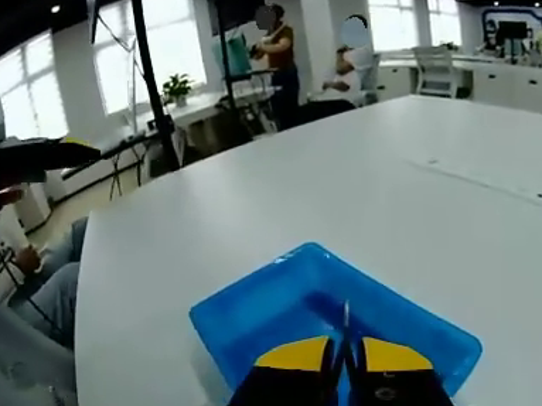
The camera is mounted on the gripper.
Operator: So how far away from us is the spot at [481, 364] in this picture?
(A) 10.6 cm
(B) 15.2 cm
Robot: (B) 15.2 cm
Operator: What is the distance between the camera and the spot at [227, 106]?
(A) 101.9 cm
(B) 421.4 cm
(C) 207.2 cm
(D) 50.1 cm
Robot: (C) 207.2 cm
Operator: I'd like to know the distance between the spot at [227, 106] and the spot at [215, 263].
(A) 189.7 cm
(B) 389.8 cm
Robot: (A) 189.7 cm
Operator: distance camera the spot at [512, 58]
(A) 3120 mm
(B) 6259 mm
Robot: (A) 3120 mm
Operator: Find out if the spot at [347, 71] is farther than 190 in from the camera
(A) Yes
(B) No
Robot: (B) No
